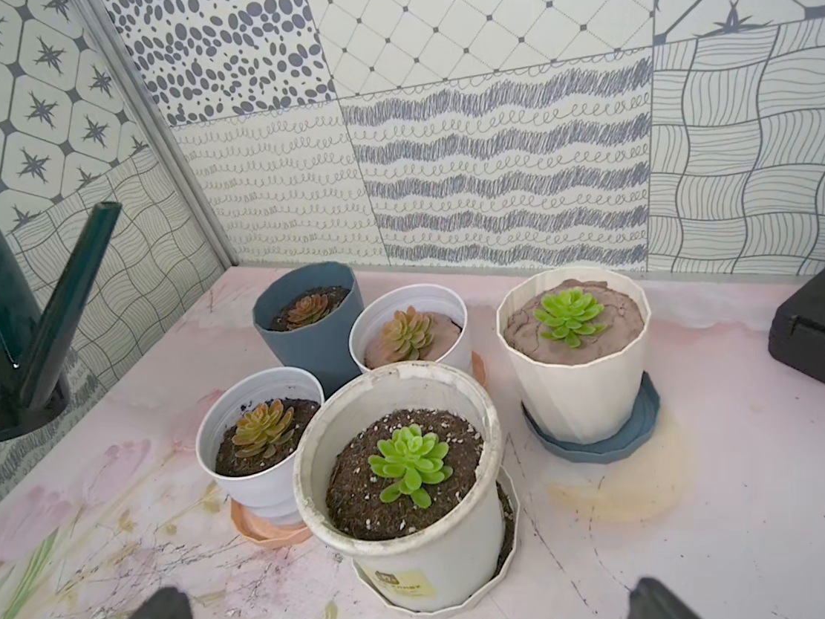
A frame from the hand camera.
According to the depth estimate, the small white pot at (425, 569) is 36 cm from the camera.
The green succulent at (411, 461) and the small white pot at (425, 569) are 7 cm apart.
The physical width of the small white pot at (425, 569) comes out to 16 cm.
